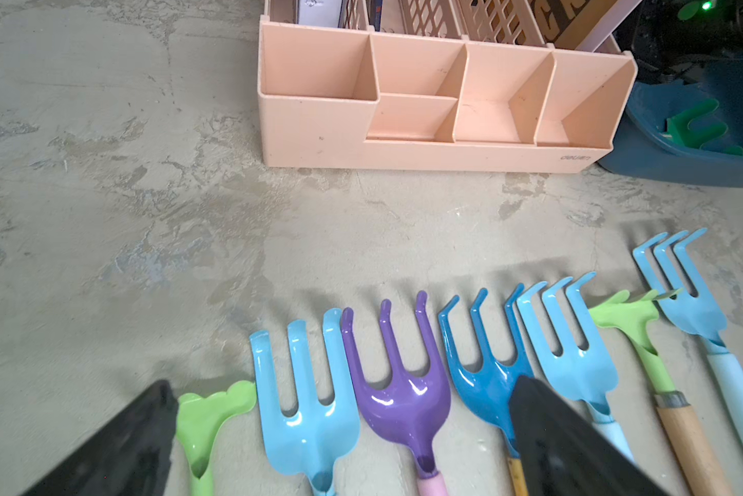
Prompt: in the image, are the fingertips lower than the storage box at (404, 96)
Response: Yes.

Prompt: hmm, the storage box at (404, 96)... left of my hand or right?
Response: From what I can see, right.

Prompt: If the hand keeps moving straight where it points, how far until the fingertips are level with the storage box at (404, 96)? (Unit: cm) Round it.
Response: 22 centimeters more.

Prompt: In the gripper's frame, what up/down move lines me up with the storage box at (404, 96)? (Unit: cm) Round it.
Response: The gripper should go 3 centimeters up.

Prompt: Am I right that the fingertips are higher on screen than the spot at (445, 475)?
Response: Yes.

